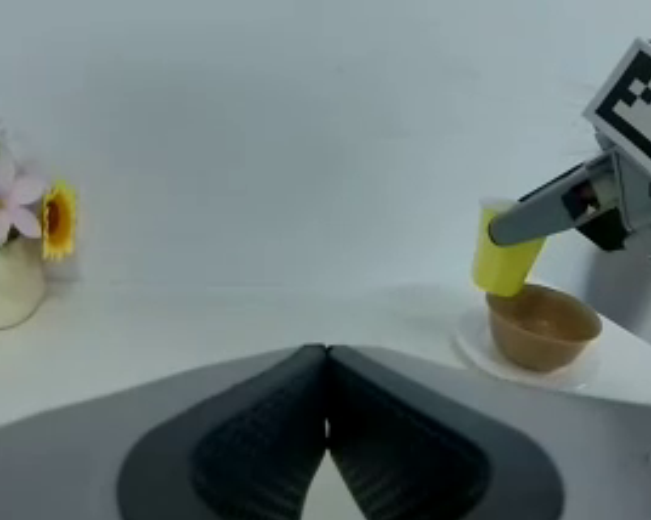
Prompt: How far does the camera sit from the point at (x=222, y=132) in mm? Just the number.
Response: 373

Prompt: For the point at (x=530, y=86) and the point at (x=195, y=137), which is farther from the camera?
Response: point at (x=530, y=86)

Prompt: Give the depth of the point at (x=326, y=42) relative to the camera. (in mm) Just the number.
Response: 358

Prompt: please estimate depth for the point at (x=404, y=394)
(in mm) Just the number.
Response: 87

Prompt: Relative to the point at (x=37, y=285), how far back does the point at (x=100, y=251) sit in mm? Just the number.
Response: 60

Prompt: Estimate the distance that separates the point at (x=404, y=394) and the point at (x=100, y=251). (in mm) Just the number.
Response: 416

